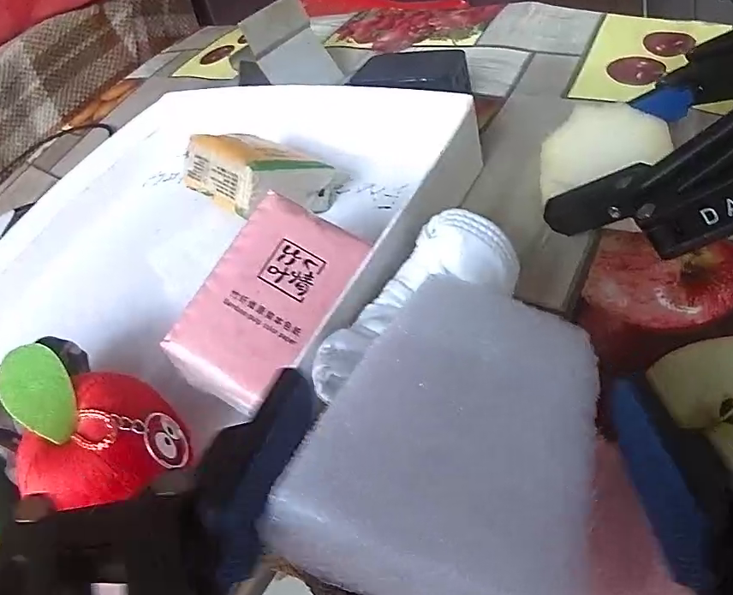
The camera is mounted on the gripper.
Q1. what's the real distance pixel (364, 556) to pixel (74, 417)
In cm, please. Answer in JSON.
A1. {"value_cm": 11.9}

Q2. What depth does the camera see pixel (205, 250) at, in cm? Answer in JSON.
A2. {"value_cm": 26.2}

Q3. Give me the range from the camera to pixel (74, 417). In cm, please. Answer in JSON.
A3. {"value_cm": 14.9}

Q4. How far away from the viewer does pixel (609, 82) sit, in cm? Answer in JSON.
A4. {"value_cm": 27.8}

